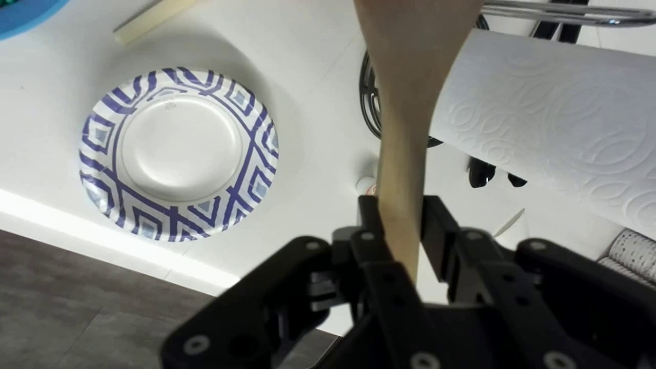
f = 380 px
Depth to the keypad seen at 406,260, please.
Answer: Not in frame.
Find a stick. Give the pixel, then the depth in millimeters.
Answer: 402,138, 162 mm
